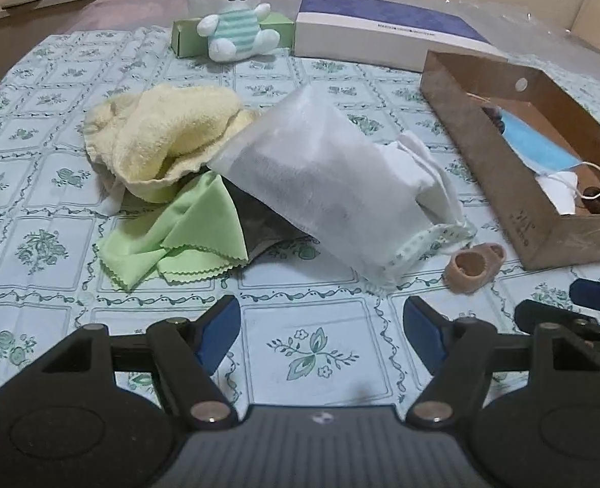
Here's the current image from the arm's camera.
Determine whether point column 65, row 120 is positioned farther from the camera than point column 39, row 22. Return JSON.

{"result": false}

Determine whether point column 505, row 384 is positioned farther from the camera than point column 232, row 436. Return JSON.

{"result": true}

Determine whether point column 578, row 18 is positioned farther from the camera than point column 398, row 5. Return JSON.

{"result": true}

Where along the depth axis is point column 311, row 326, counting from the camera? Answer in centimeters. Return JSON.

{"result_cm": 23.9}

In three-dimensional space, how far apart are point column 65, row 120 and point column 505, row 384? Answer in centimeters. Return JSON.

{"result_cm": 49.6}

